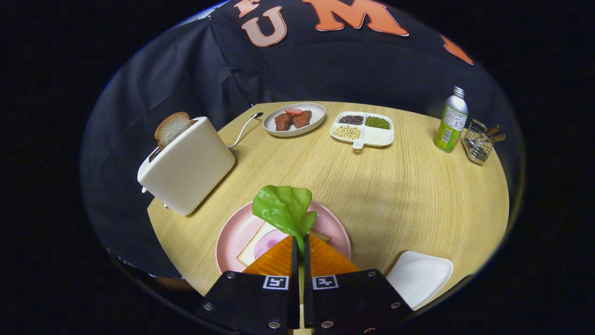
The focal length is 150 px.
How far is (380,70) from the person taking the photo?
14.96 inches

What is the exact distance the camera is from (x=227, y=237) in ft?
0.673

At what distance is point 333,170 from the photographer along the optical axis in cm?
29.9

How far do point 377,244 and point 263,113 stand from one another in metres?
0.657

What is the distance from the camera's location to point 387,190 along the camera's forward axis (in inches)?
9.27

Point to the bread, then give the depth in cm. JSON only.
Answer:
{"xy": [253, 246], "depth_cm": 18.7}

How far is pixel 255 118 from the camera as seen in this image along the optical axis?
1.907 feet

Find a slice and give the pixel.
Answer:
(171, 128)

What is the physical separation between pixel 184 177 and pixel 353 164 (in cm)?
35.2

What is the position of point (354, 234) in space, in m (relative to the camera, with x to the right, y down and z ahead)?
(0.079, 0.104, 0.201)

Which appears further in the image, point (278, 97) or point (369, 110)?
point (278, 97)

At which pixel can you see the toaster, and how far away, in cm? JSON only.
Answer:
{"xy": [188, 165], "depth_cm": 25.0}

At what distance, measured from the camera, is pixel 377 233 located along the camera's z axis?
0.629 feet

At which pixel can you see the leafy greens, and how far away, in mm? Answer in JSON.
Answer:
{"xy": [284, 208], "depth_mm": 142}

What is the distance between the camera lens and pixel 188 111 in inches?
26.65

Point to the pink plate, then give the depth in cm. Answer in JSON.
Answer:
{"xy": [232, 232], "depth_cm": 21.5}

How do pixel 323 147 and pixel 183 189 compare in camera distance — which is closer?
pixel 183 189

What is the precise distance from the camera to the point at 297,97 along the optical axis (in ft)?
2.497

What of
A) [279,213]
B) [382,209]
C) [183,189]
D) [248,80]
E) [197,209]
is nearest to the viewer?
[279,213]

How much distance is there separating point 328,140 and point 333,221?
24.3 cm

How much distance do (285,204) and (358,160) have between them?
21.5cm

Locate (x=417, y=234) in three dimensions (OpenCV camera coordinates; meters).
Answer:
(0.178, 0.107, 0.167)
